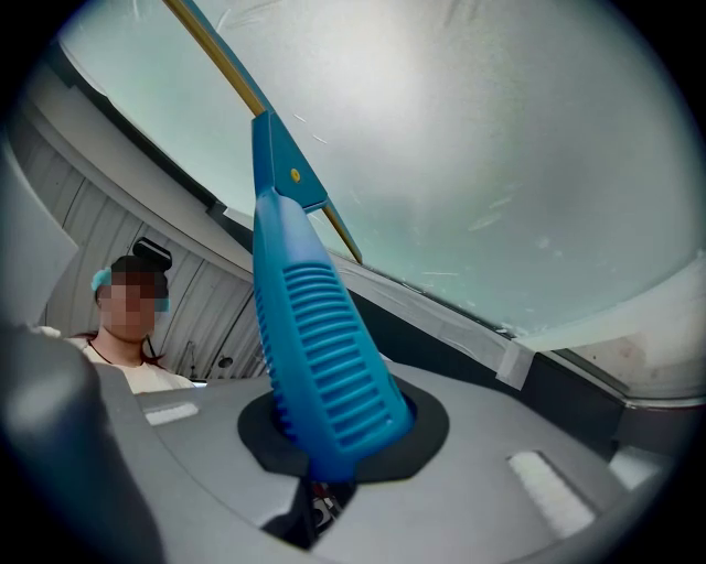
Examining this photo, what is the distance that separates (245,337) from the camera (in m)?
2.167

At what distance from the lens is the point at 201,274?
1436 mm

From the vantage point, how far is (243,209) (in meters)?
0.609

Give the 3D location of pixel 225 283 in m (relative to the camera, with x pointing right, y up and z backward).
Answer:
(-1.449, -0.108, -1.695)

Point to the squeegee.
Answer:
(316, 329)

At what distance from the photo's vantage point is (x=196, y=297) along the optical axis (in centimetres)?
145.9

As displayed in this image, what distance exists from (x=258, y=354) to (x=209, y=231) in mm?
2135

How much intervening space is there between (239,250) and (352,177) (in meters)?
1.751

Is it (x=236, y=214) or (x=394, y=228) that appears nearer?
(x=394, y=228)

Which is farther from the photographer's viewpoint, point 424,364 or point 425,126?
point 424,364

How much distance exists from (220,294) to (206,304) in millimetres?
196

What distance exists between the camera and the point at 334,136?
0.324 feet

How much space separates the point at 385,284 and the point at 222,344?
2.591 meters

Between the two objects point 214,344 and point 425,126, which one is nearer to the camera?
point 425,126

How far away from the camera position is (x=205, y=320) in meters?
1.609

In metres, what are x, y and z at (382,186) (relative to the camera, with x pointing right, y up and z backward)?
(0.026, 0.070, -0.123)

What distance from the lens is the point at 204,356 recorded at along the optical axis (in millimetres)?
1694

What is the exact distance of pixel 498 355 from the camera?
0.180 metres
